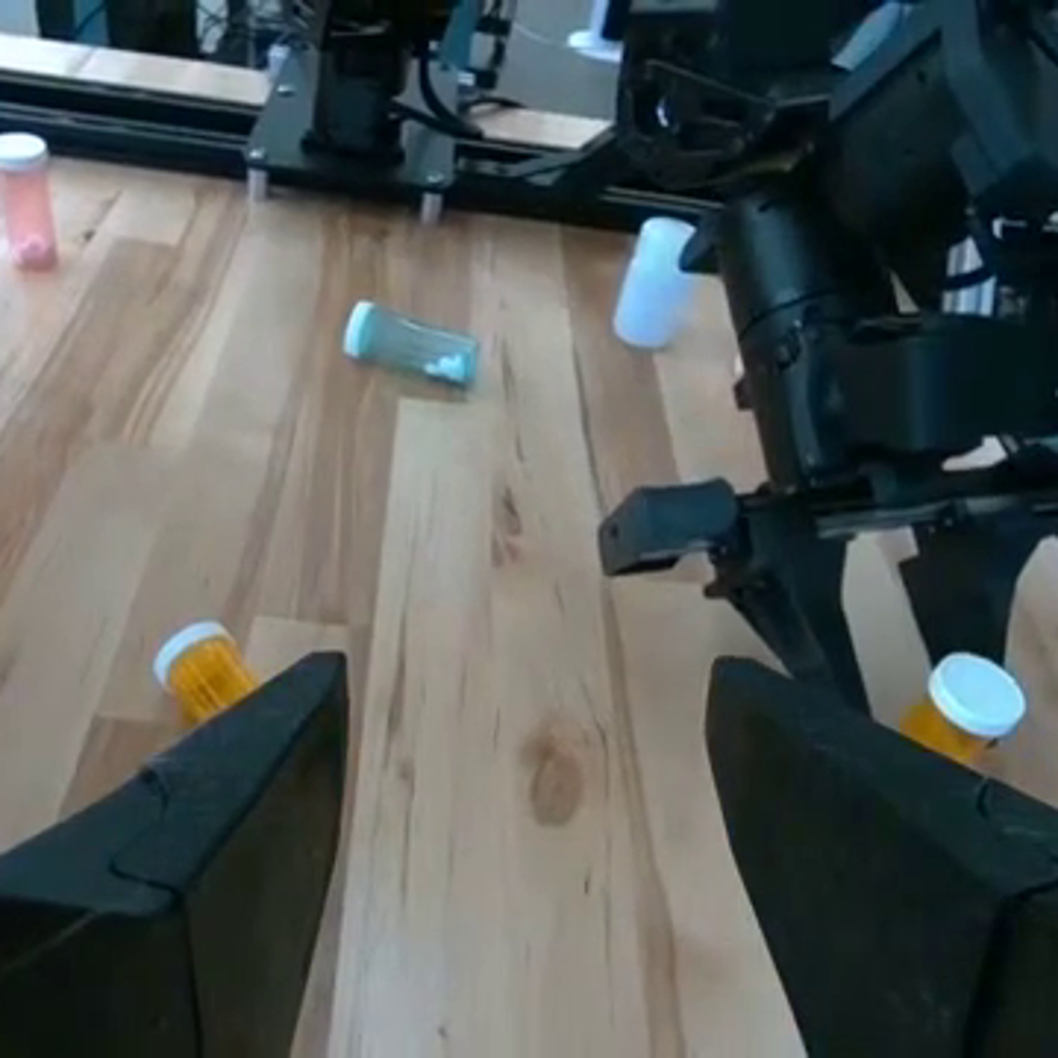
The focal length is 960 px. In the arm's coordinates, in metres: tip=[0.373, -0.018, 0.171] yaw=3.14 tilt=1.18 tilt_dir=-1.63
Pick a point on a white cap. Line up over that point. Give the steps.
White cap: at (977, 695)
Spot straight below the gripper: below the image
Error right in the image: about 0.161 m
Error up in the image: about 0.109 m
Image right, in the arm's axes = (cos(yaw), sin(yaw)) = (cos(3.14), sin(3.14)) = (-1.000, 0.002)
Image up, in the arm's axes = (-sin(yaw), cos(yaw)) = (-0.002, -1.000)
Move = error right * image right + error up * image up = 0.161 * (-1.000, 0.002) + 0.109 * (-0.002, -1.000) = (-0.161, -0.109) m
Target = tip + move = (0.373, -0.018) + (-0.161, -0.109) = (0.212, -0.127) m
Length of the move = sqrt((-0.161)^2 + (-0.109)^2) = 0.194 m
Already lined up (within 0.02 m)? 0.194 >= 0.02, so no
